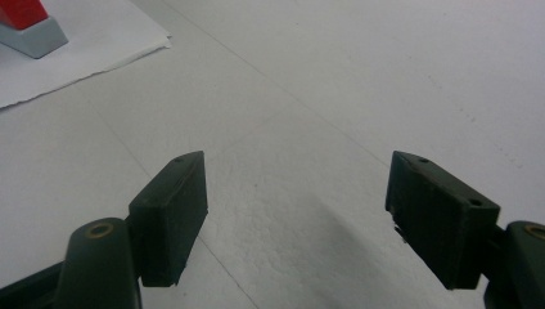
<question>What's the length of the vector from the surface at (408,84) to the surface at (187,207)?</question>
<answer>Around 169 mm, point to point.</answer>
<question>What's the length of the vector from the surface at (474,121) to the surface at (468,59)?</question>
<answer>Around 67 mm, point to point.</answer>
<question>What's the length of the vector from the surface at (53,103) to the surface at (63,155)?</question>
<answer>Around 38 mm, point to point.</answer>
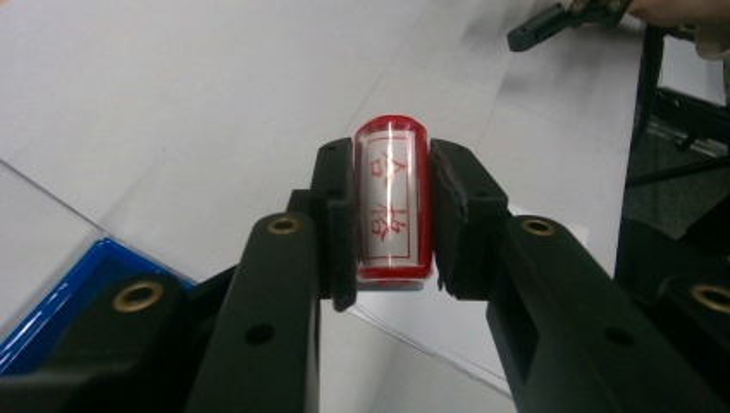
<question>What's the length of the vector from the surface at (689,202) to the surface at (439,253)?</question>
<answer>Around 1389 mm, point to point.</answer>
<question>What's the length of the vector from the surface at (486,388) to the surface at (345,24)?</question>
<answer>Around 297 mm, point to point.</answer>
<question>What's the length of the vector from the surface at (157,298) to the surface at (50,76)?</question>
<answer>Around 304 mm, point to point.</answer>
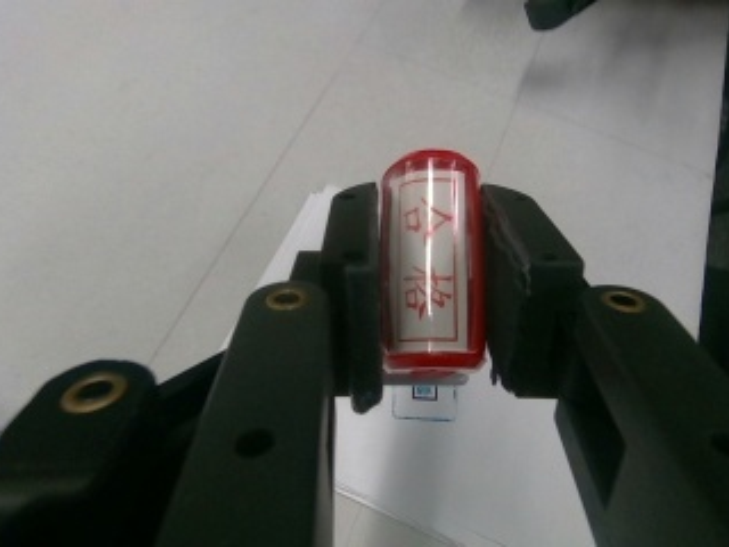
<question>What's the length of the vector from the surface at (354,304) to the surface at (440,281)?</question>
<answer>Around 24 mm, point to point.</answer>
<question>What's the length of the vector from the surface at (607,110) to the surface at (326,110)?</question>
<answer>Around 149 mm, point to point.</answer>
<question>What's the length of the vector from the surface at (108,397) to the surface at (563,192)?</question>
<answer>Around 217 mm, point to point.</answer>
